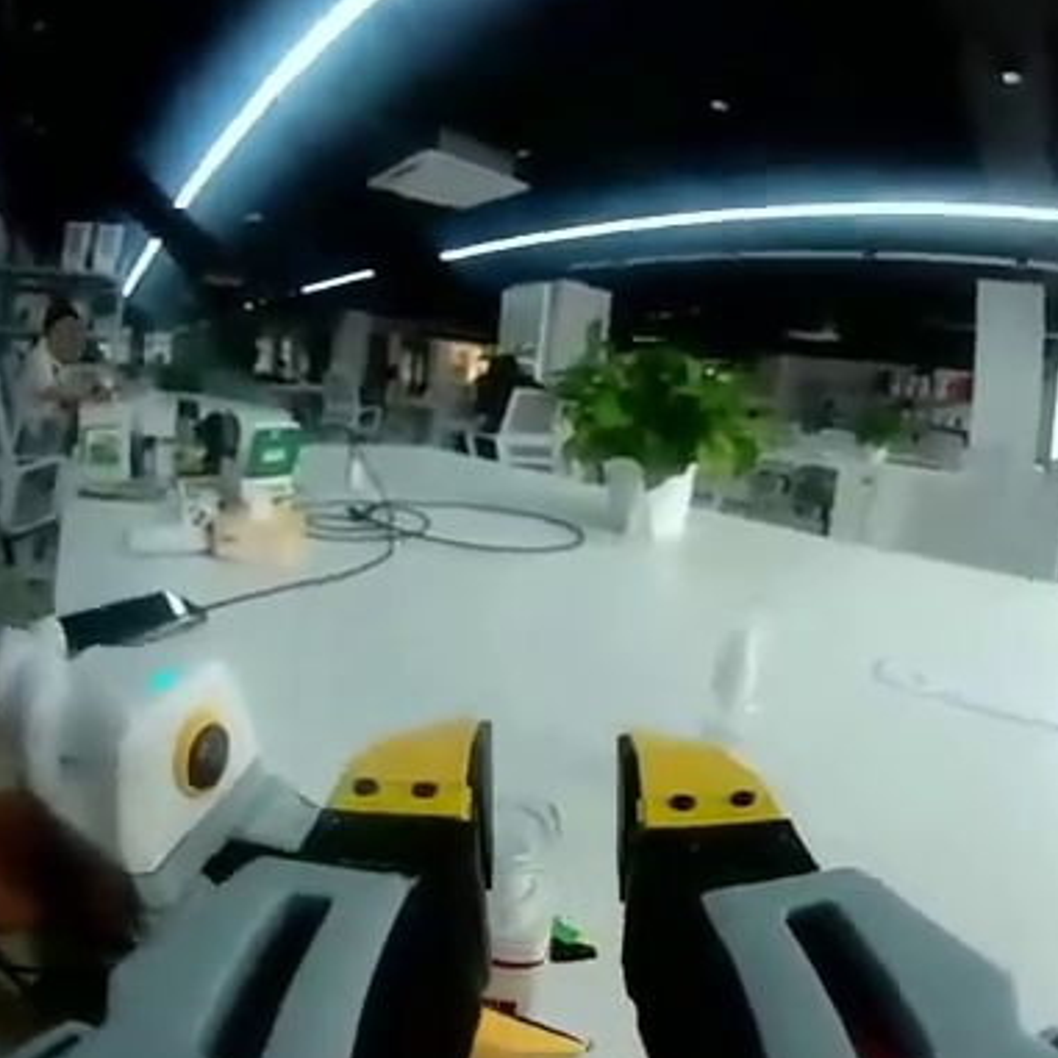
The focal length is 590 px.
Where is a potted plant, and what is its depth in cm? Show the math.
Position in the image: (659, 415)
Edge pixels: (599, 468), (737, 374)
Apparent size = √((737 - 599)² + (468 - 374)²) = 167 px
Actual size ≈ 26.5 cm
Distance = focal length · actual size / apparent size = 590 · 26.5 / 167 = 93.6 cm
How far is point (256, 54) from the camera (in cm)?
232.0
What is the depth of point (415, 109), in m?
3.01
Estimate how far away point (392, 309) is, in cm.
504.0
